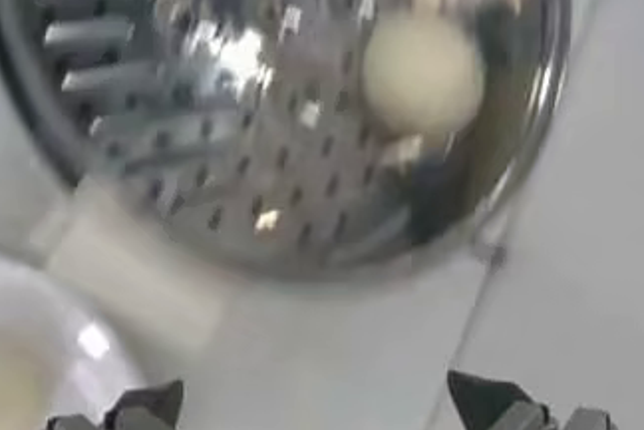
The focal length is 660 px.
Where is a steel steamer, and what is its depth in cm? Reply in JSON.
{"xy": [38, 42], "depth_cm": 30.7}
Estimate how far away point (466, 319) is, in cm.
58.3
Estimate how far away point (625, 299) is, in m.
0.62
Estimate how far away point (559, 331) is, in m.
0.60
